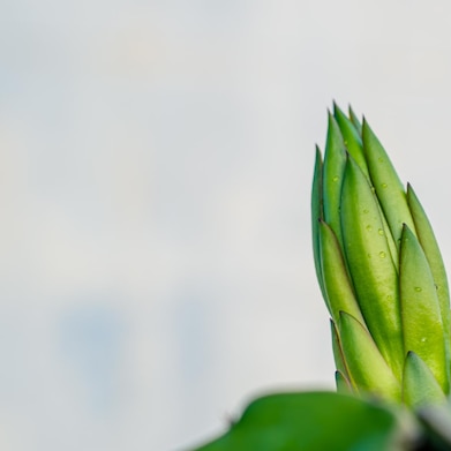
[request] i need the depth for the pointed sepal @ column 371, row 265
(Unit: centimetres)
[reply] roughly 38.7 centimetres
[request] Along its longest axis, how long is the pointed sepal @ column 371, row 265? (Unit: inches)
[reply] roughly 2.6 inches
